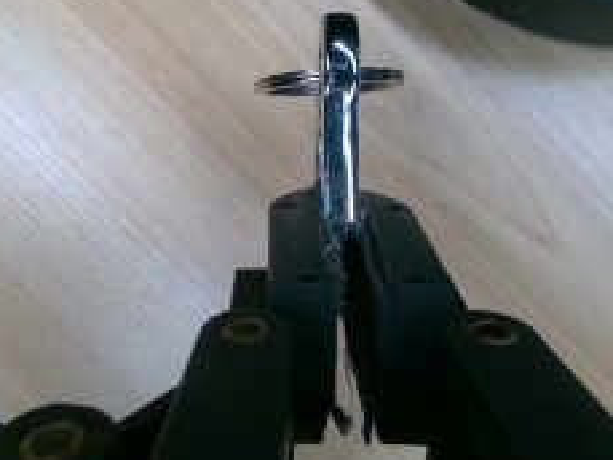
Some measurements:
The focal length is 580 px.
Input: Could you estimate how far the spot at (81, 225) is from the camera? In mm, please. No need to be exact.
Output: Around 149 millimetres.
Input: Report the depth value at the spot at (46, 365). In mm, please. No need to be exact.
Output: Around 151 millimetres.
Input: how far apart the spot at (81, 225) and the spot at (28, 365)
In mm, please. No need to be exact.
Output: Around 40 millimetres.
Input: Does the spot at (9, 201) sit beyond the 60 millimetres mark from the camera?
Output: Yes.
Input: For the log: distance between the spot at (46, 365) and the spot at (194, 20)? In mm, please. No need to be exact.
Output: Around 98 millimetres.
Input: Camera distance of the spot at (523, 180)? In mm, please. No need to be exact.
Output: Around 149 millimetres.
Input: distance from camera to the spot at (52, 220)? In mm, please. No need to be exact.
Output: Around 148 millimetres.
